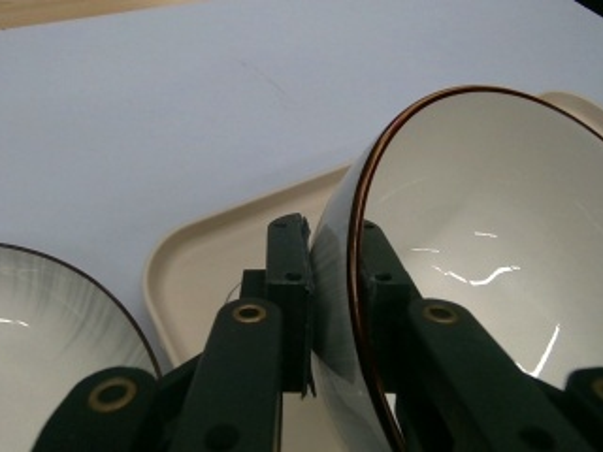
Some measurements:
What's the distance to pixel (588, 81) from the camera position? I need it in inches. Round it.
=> Looks like 15 inches.
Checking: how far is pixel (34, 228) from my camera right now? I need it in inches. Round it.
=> The camera is 8 inches from pixel (34, 228).
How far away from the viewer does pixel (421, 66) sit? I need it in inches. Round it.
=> Pixel (421, 66) sits about 14 inches away.
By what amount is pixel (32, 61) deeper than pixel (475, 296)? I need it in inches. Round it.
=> 5 inches.
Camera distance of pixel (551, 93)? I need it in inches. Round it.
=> That's 14 inches.
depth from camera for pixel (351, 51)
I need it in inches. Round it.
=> It's roughly 14 inches from the lens.
